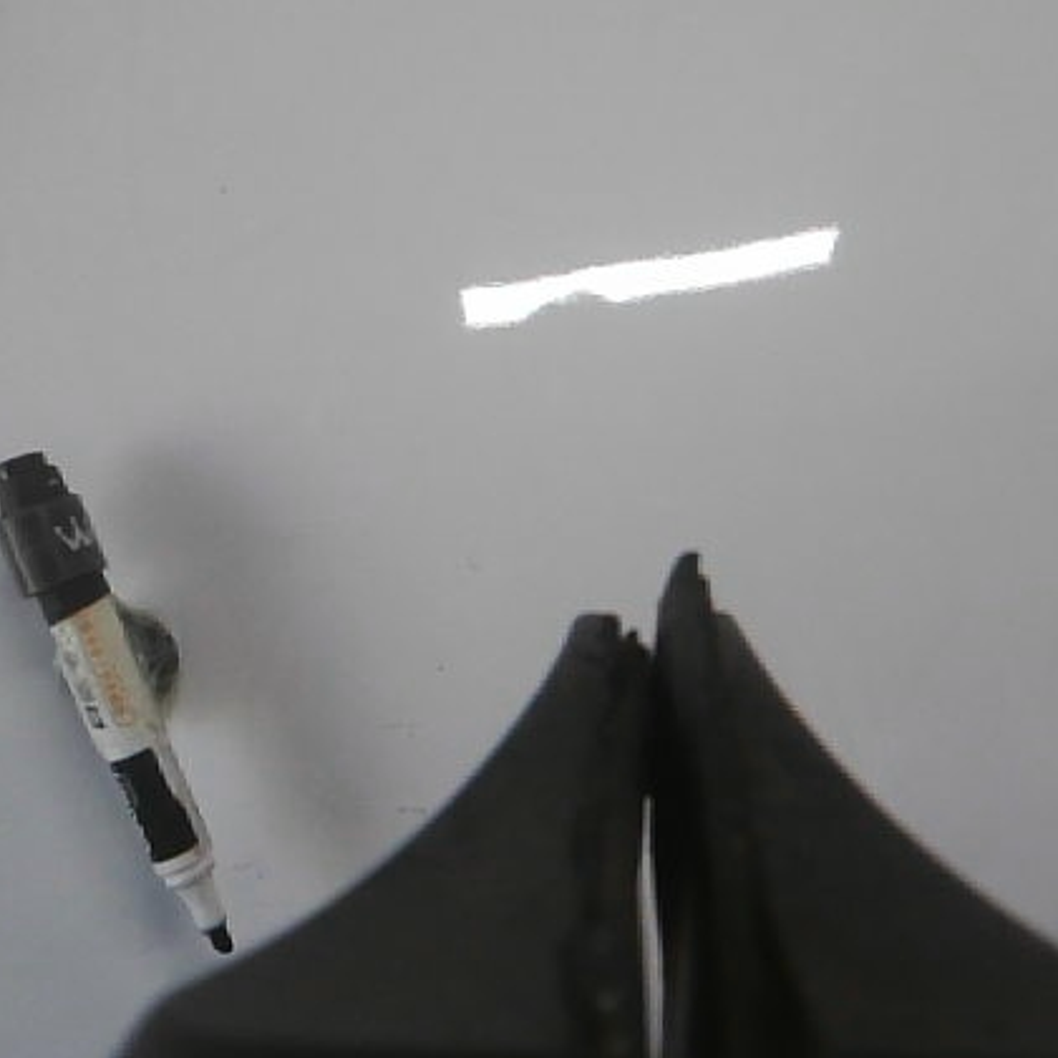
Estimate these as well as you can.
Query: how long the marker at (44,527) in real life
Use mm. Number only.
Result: 132
